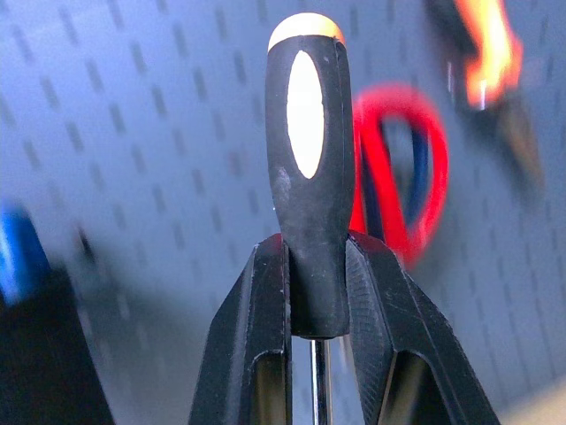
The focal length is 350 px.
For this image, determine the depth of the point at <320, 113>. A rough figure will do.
Approximately 9 cm.
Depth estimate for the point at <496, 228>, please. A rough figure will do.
26 cm, roughly.
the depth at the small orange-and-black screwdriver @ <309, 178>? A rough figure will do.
It's about 9 cm away.
